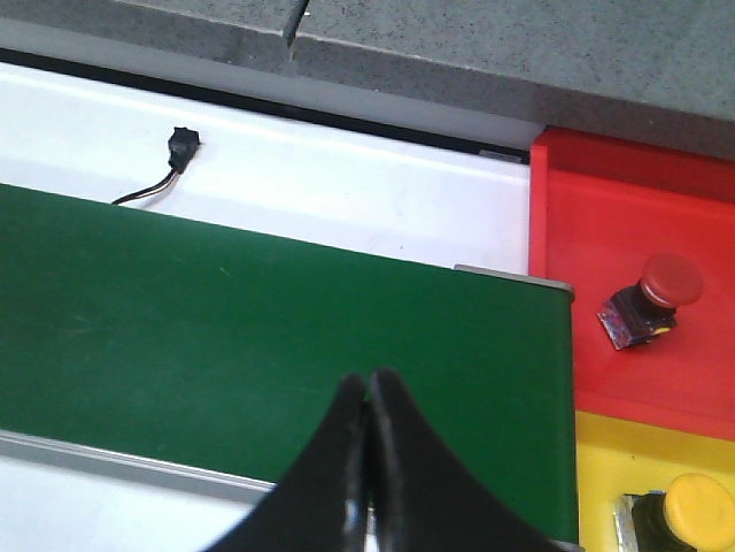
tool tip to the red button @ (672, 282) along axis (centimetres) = 24
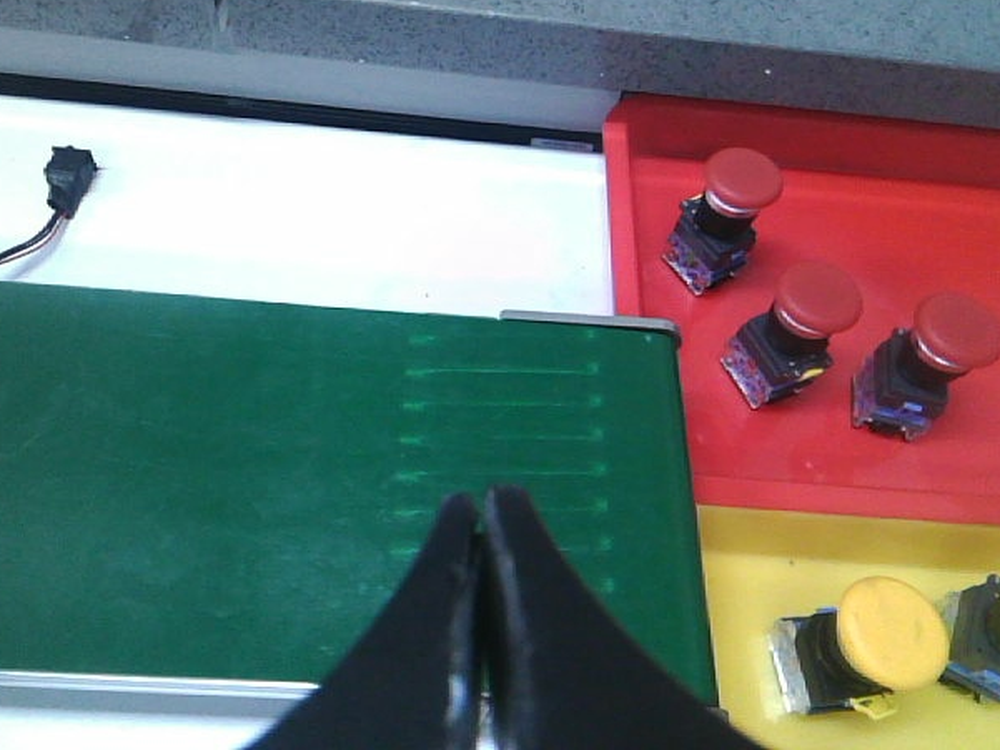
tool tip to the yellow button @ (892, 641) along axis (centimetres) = 13
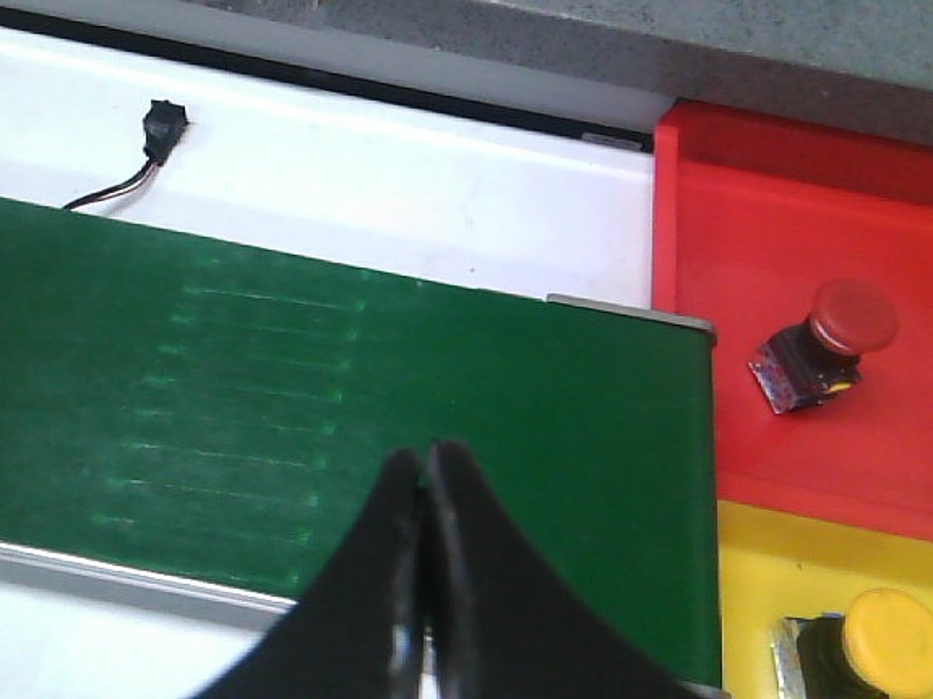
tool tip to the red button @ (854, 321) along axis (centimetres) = 24
